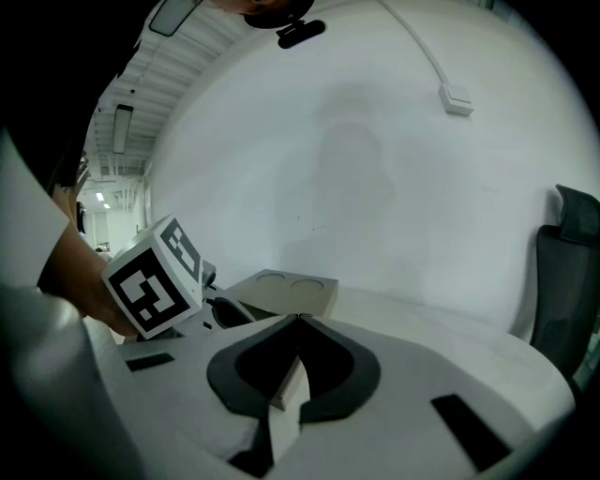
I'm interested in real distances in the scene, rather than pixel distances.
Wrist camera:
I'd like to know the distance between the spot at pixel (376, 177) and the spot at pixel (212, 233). approx 81 centimetres
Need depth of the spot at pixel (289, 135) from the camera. About 43 centimetres from the camera.
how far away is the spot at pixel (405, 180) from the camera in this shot The depth is 31 centimetres.
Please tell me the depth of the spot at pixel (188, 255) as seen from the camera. The depth is 11 centimetres.
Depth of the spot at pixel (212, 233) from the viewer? That's 72 centimetres.
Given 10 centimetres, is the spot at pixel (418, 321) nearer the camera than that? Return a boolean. false
